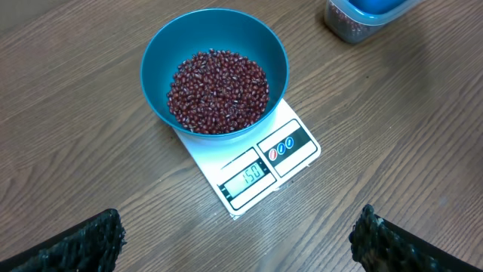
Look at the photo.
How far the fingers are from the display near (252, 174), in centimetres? About 22.8 cm straight-line.
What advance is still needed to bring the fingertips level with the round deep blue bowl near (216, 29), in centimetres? That'd be 28.3 cm.
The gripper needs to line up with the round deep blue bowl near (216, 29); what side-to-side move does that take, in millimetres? Something like 34 mm to the left.
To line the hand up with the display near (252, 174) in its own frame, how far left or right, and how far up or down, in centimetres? You'd move 1.3 cm to the right and 11.3 cm down.
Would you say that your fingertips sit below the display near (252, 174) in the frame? Yes.
